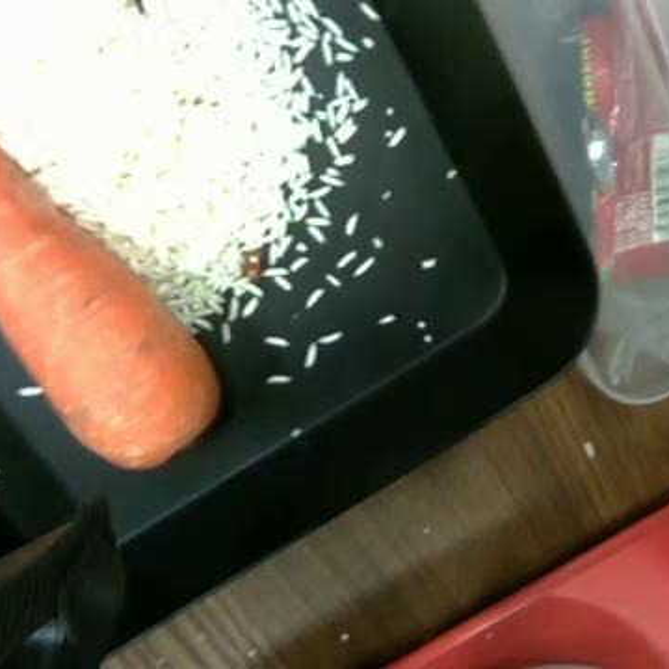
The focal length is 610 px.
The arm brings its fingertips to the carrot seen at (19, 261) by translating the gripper 88mm left, 28mm up and 59mm forward.
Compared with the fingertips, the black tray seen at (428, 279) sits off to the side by 6mm right.
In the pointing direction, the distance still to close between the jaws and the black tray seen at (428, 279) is 105mm.
